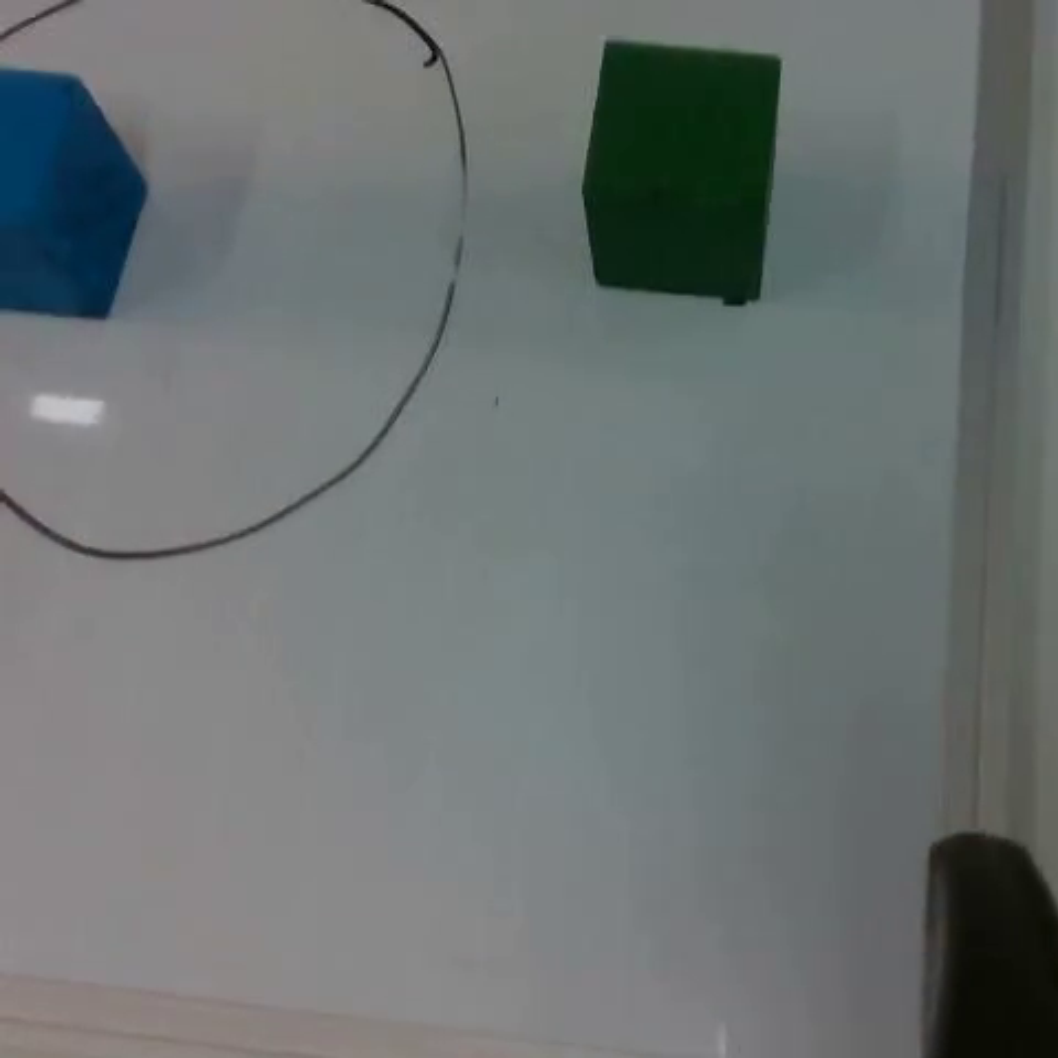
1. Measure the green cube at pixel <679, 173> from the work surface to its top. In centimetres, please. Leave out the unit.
5.3
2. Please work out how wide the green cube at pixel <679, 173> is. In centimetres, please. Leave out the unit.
5.0
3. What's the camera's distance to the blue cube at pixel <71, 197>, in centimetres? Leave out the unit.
37.6
